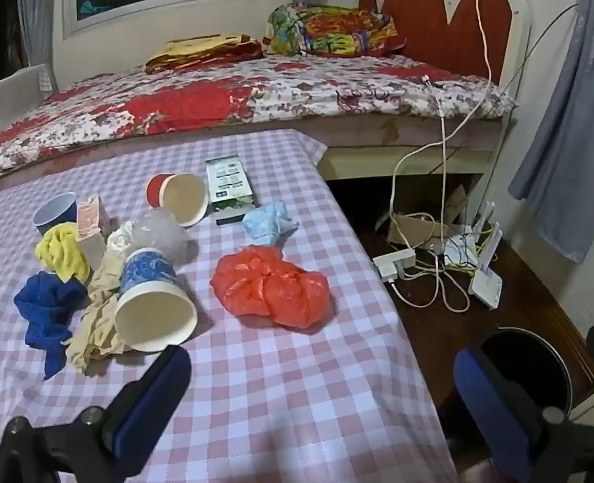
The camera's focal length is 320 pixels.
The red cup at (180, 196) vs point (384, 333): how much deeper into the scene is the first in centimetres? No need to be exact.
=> 12 cm
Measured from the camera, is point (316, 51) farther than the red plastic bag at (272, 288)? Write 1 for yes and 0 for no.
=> 1
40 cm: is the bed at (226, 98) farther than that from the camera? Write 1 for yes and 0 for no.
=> 1
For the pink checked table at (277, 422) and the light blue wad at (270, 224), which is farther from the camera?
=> the light blue wad
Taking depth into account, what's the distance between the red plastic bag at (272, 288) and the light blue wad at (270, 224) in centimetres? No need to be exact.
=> 10 cm
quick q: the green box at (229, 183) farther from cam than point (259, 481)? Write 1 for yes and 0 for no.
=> 1
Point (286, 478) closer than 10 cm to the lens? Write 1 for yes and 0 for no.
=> 0
